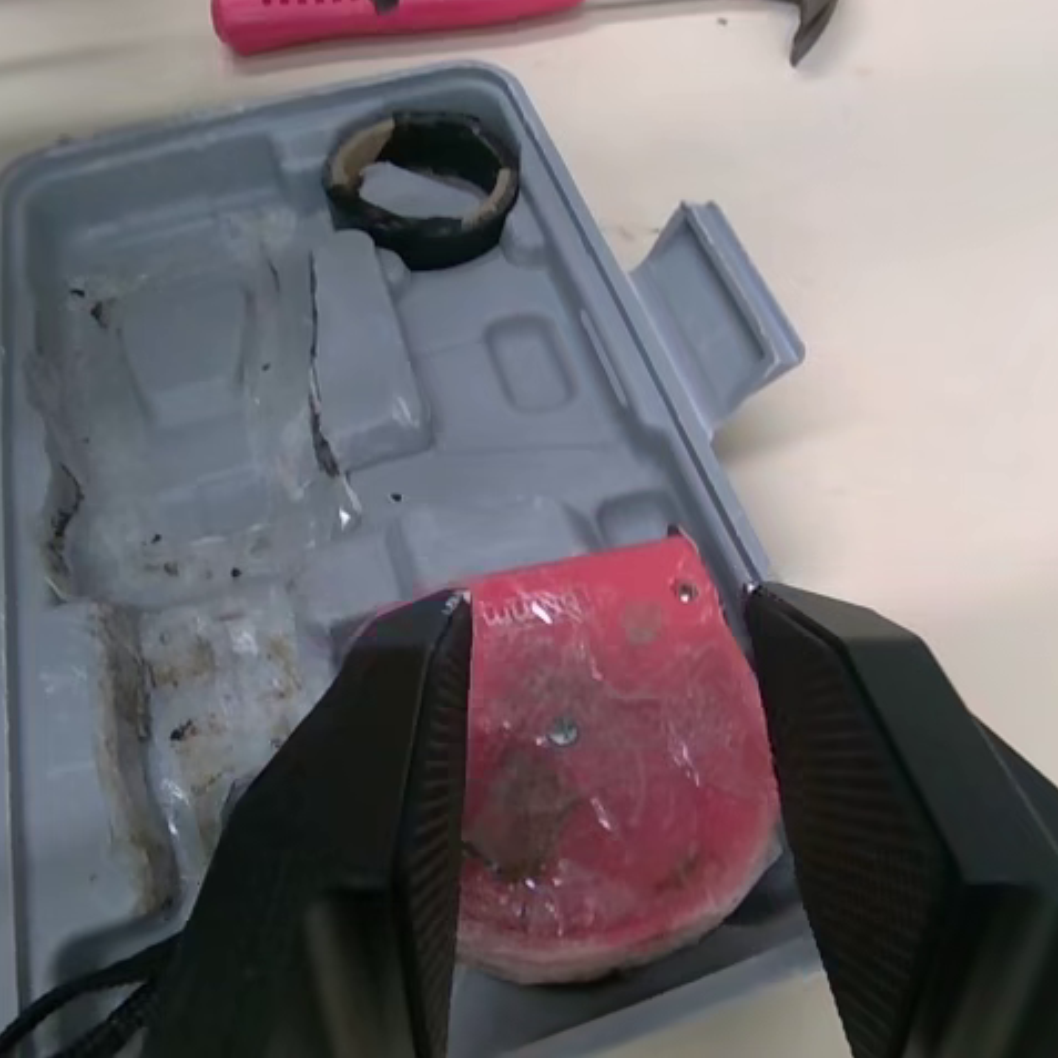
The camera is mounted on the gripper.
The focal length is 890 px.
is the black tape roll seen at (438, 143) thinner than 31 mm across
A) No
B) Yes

A)

